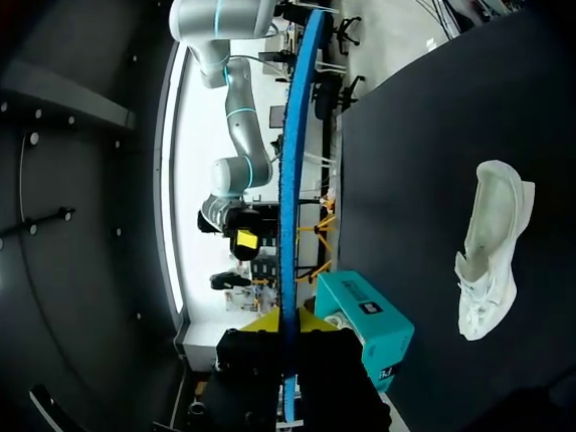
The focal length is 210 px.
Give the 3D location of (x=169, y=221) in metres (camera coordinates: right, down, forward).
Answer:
(-1.755, 0.061, 2.798)

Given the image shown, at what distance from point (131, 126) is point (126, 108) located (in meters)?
0.419

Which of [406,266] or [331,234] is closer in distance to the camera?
[406,266]

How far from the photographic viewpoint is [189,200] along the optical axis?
3067mm

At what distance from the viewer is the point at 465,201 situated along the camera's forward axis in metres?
0.304

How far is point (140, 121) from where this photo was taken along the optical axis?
239.5 centimetres

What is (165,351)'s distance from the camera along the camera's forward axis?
9.118 ft

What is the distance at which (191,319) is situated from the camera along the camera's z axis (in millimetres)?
3397

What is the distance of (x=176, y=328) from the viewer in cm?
298.6

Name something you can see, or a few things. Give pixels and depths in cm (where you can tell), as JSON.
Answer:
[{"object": "shoe", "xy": [489, 247]}, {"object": "shoebox", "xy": [368, 318], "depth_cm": 47.1}, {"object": "insole", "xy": [291, 183], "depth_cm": 7.7}]

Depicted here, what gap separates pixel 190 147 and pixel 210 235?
1.434m

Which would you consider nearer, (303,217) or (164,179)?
(164,179)

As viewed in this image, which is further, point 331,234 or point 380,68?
point 331,234

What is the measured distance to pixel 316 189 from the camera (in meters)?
3.280

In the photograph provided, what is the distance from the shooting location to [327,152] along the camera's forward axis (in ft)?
10.431

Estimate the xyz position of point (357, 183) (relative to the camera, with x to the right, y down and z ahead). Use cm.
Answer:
(27.1, -13.0, 79.8)

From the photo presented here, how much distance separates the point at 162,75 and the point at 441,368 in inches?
156.73

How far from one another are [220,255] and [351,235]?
2.811m
